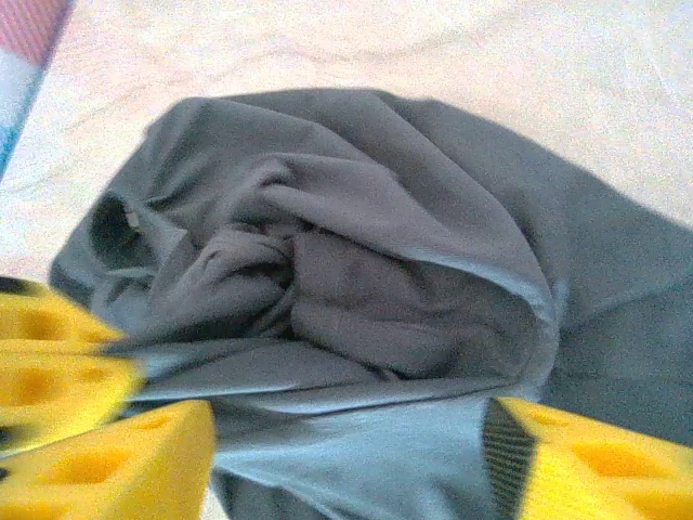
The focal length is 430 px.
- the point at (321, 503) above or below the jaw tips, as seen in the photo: below
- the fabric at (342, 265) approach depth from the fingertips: 113 millimetres
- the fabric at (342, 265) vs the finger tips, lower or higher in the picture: higher
